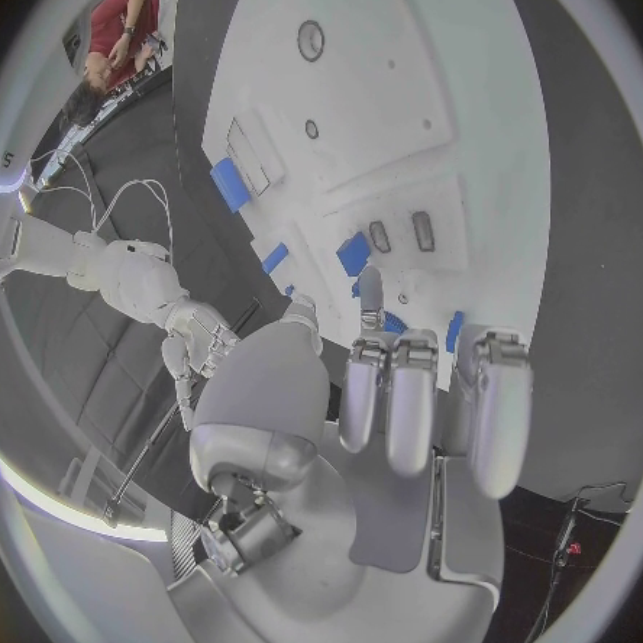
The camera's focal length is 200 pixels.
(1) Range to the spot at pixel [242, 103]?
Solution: approximately 0.132 meters
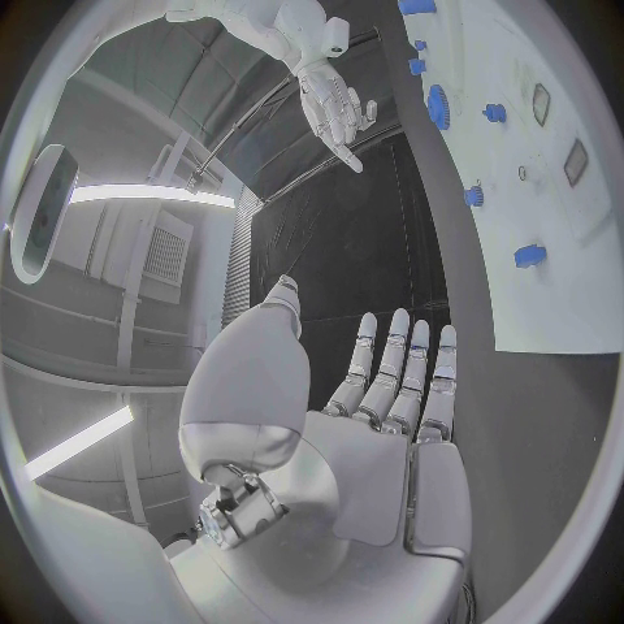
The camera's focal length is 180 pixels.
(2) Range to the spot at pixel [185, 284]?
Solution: approximately 2.021 meters
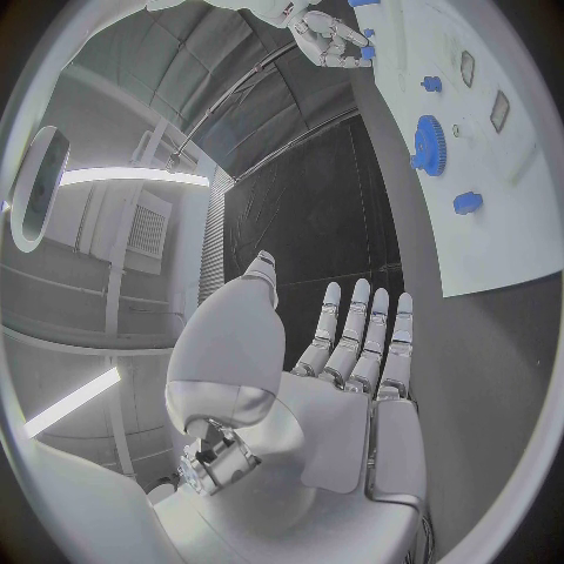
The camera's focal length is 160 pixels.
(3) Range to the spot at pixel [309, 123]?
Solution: approximately 0.991 meters
